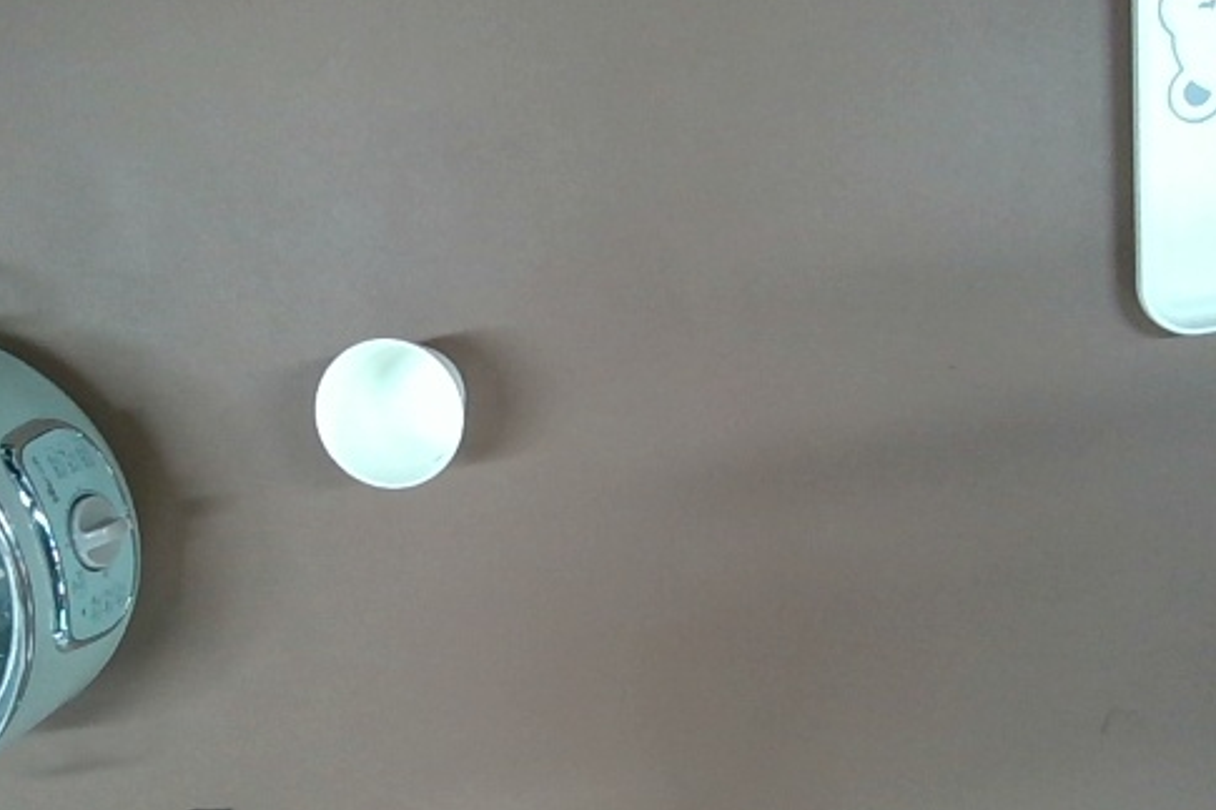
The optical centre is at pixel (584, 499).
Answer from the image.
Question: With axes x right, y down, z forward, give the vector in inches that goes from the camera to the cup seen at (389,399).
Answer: (-4.0, -2.1, 20.0)

